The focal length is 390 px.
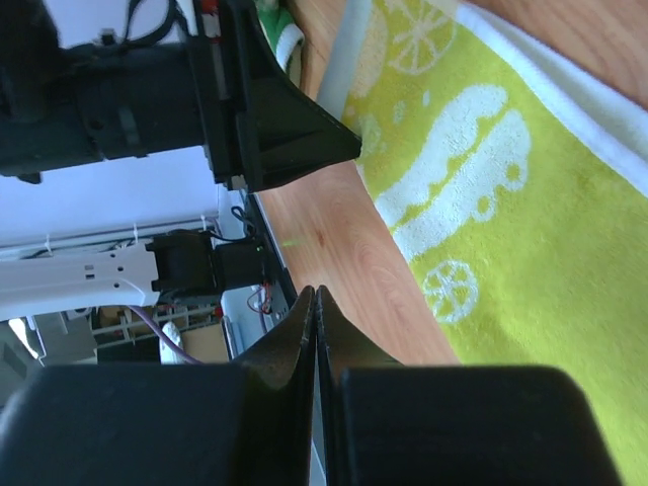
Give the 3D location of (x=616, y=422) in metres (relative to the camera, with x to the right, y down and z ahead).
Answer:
(0.106, 0.065, 0.139)

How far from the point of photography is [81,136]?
0.638ft

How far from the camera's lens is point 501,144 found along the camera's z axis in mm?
165

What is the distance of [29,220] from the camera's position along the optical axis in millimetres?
712

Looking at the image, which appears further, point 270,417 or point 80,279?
point 80,279

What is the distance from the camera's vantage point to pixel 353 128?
0.273 m

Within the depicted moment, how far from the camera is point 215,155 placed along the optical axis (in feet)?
0.701

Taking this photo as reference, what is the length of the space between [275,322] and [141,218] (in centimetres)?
43.8

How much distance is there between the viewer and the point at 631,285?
12.7 cm

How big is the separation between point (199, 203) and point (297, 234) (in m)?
0.471

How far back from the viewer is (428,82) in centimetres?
19.9

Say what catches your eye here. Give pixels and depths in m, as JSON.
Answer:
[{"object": "towel", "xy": [527, 204], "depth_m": 0.158}]

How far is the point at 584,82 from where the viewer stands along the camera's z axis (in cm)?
12.9

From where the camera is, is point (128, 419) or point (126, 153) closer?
point (128, 419)

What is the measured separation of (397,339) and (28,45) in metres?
0.251

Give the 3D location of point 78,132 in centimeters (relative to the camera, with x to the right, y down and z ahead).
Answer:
(-12.0, -5.4, 19.3)

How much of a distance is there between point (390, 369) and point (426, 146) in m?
0.190

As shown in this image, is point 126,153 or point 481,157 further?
point 126,153
